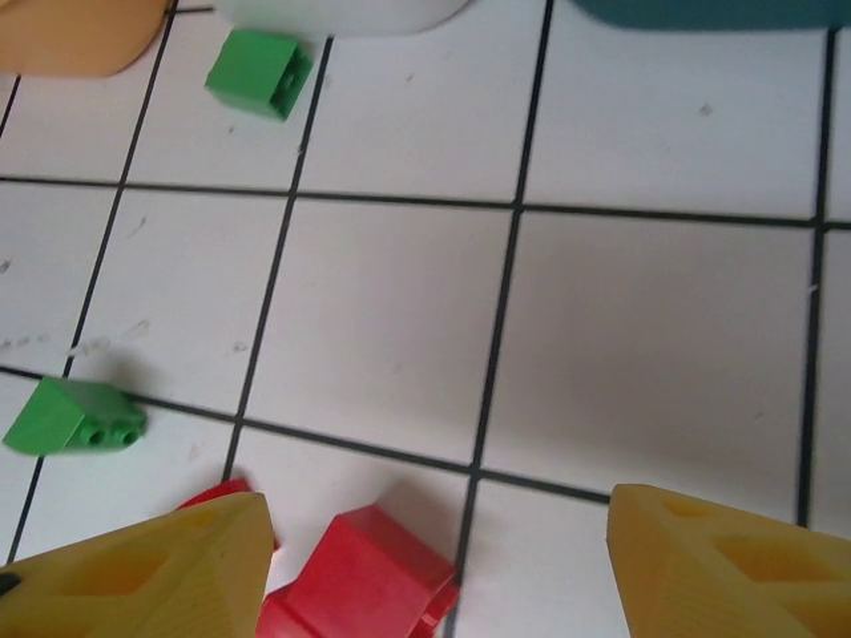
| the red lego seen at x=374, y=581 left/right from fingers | left 17 millimetres |
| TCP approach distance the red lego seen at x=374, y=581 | 38 millimetres |
